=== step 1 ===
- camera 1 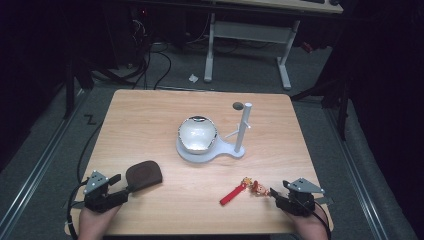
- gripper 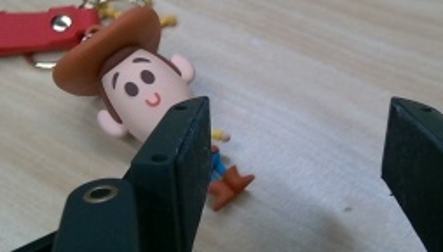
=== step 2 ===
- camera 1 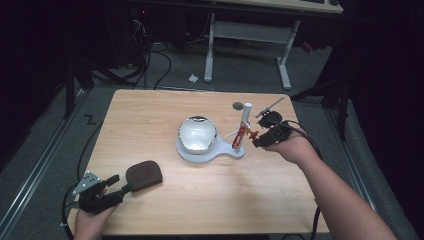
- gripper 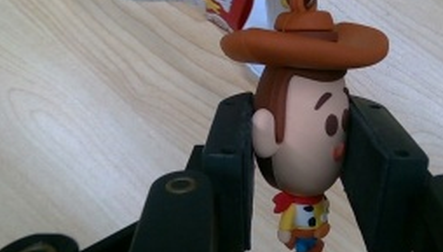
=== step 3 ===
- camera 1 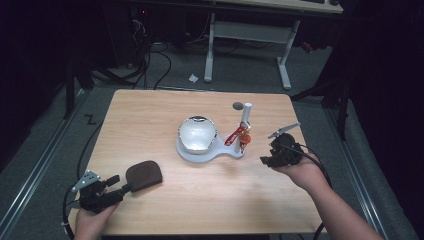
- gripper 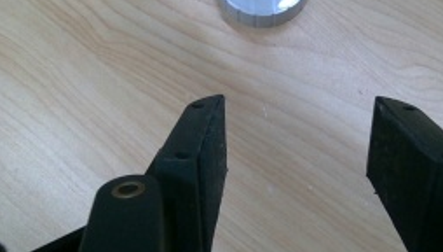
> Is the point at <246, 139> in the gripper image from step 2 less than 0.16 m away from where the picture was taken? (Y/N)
Y
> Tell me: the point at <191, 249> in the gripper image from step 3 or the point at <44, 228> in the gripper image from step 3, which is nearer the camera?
The point at <191, 249> in the gripper image from step 3, it seems.
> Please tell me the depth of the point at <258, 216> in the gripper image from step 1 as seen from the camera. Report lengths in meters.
It's 0.123 m away.
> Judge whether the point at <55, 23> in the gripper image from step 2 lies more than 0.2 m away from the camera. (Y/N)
Y
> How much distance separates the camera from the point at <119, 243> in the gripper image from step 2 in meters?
0.071 m from the camera.
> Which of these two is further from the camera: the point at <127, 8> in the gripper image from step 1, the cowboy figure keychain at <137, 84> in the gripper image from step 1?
The point at <127, 8> in the gripper image from step 1, by depth.
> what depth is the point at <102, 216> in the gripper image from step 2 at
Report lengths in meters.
It's about 0.257 m away.
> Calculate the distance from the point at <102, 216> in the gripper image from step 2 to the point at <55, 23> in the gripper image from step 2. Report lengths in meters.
0.132 m
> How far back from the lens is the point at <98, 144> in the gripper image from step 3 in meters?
The point at <98, 144> in the gripper image from step 3 sits about 0.224 m away.
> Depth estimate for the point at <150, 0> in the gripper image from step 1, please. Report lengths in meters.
The camera is 0.174 m from the point at <150, 0> in the gripper image from step 1.
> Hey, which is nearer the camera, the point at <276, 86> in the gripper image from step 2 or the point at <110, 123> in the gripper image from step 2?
The point at <276, 86> in the gripper image from step 2 is closer to the camera.
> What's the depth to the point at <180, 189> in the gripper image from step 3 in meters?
I'd estimate 0.077 m.
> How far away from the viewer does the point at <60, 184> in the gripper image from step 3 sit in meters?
Somewhere near 0.222 m.
